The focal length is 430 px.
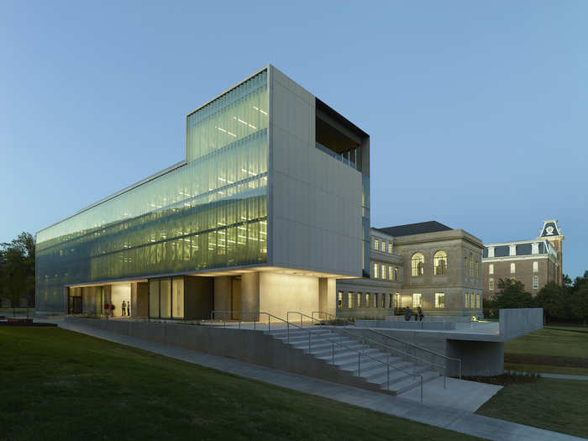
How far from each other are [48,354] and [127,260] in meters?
33.0

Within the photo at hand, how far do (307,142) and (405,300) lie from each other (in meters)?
40.9

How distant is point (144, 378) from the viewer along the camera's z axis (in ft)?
37.1

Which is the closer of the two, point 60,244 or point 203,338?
point 203,338

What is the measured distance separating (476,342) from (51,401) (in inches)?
905

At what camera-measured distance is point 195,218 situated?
35.2 meters

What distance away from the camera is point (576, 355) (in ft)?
127

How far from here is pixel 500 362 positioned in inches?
1056

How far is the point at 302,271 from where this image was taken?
3241 cm

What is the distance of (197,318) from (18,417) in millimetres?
29017

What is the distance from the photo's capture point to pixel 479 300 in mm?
66812

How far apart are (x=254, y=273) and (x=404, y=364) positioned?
13178mm

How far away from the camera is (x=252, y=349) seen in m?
22.2

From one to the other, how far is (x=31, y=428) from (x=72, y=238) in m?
56.7

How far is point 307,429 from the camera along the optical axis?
31.1ft

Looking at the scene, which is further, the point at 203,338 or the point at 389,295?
the point at 389,295

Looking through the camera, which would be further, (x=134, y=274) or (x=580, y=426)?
(x=134, y=274)

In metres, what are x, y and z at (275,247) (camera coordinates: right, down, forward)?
(-1.26, 1.79, 28.78)

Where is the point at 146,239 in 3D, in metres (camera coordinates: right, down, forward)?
(-14.08, 1.85, 41.19)

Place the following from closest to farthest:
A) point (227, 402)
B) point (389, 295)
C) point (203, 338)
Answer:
point (227, 402), point (203, 338), point (389, 295)

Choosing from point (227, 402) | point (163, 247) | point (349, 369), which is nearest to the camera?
point (227, 402)

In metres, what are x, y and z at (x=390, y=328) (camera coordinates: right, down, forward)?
(5.97, 6.67, 26.77)

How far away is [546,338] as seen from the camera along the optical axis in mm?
53156
